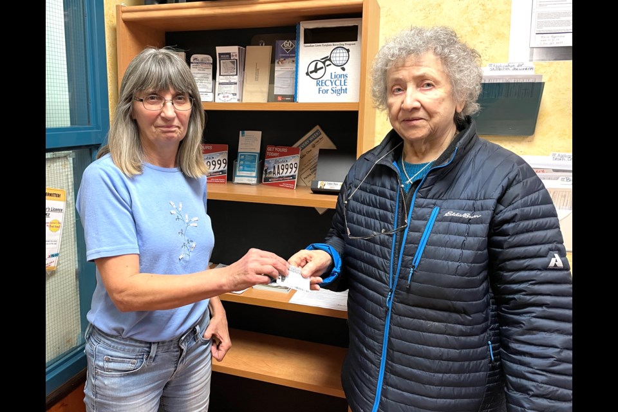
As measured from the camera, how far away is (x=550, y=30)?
179 centimetres

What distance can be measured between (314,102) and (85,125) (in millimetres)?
1028

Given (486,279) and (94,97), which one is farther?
(94,97)

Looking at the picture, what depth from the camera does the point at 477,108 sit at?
55.9 inches

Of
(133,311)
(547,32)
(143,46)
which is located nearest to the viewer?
(133,311)

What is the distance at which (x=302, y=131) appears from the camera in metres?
2.20

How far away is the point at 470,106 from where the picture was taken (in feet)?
4.61

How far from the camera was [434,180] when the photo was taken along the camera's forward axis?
129 cm

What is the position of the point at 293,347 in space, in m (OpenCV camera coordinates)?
(-0.08, 0.74, 2.26)

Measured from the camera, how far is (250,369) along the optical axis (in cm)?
203

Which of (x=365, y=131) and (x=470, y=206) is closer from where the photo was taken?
(x=470, y=206)

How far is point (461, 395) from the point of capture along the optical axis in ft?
4.11

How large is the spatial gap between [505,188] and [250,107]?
116cm

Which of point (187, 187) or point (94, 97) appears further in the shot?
point (94, 97)

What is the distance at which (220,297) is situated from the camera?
207 centimetres

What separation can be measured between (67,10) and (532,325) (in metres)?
2.09

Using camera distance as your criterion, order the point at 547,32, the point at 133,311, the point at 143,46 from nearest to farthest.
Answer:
1. the point at 133,311
2. the point at 547,32
3. the point at 143,46

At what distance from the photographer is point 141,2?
2.30m

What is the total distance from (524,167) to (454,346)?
55cm

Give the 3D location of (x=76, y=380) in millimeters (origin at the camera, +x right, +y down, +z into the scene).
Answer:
(-1035, 780, 1931)

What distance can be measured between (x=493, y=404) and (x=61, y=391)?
171 centimetres

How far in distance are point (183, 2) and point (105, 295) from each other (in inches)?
54.2

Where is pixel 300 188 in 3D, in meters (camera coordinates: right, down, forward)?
(-0.04, -0.09, 2.15)
